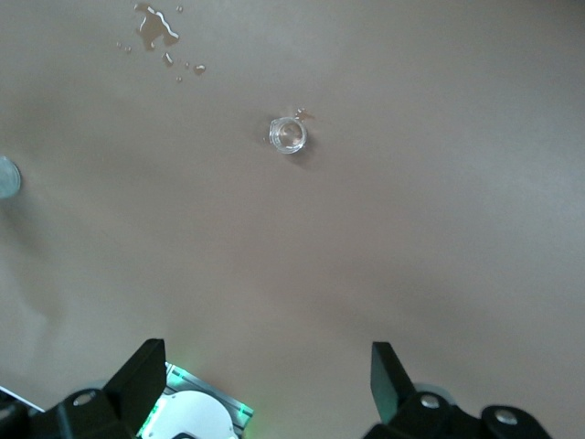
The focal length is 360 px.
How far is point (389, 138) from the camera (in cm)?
51.9
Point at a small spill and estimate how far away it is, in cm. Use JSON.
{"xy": [153, 27], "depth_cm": 52.2}
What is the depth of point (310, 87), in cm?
51.5
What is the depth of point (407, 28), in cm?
48.0
